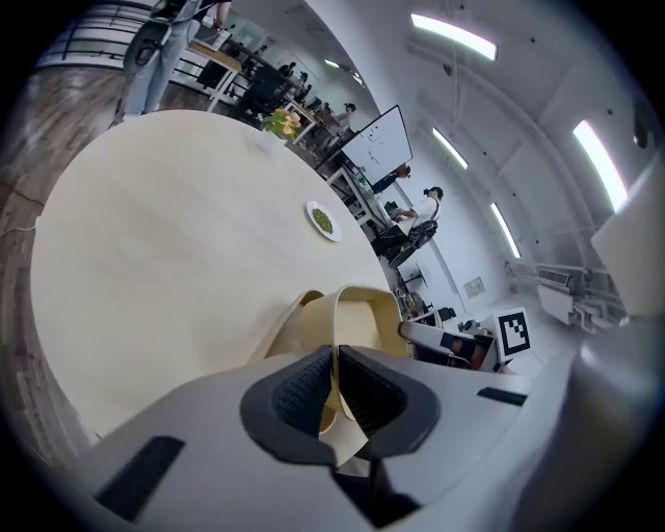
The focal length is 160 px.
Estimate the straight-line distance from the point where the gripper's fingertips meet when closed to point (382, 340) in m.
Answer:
0.12

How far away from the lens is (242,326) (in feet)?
0.57

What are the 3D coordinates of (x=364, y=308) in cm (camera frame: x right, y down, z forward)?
(4.4, 4.9, 20.0)

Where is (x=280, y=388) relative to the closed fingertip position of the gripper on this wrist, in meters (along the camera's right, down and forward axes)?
(-0.031, 0.000, -0.050)

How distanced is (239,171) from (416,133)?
6.02 metres

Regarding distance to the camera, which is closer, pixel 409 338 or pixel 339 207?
pixel 409 338

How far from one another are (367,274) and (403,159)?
2814 millimetres

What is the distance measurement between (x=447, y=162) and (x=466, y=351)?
18.100 feet

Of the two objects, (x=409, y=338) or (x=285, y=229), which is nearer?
(x=409, y=338)

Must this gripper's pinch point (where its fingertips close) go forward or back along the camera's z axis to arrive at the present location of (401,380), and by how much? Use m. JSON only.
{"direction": "back", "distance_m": 0.050}

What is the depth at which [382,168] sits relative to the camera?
2.33 m

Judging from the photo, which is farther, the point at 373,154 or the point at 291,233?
the point at 373,154

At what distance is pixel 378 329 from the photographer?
20.6 centimetres

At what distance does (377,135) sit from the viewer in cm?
166.9

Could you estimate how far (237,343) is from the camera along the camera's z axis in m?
0.16

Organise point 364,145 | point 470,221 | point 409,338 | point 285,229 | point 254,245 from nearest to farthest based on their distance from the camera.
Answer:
point 409,338 → point 254,245 → point 285,229 → point 364,145 → point 470,221

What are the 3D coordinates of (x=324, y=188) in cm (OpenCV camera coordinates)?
(-2.9, -39.4, 70.1)

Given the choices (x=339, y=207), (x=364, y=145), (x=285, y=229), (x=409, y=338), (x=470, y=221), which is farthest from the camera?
(x=470, y=221)

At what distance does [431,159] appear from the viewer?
11.673ft

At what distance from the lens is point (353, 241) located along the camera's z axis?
2.108 feet

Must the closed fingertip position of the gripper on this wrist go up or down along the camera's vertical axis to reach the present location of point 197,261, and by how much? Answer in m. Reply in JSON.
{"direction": "up", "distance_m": 0.065}

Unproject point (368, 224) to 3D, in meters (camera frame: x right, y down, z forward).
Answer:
(0.845, -1.034, 3.413)

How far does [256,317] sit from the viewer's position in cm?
19.5

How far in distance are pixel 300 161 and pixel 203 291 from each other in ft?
2.35

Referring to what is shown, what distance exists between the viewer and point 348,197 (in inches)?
131.50

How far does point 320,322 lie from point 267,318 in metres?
0.12

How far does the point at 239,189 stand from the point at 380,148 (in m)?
2.46
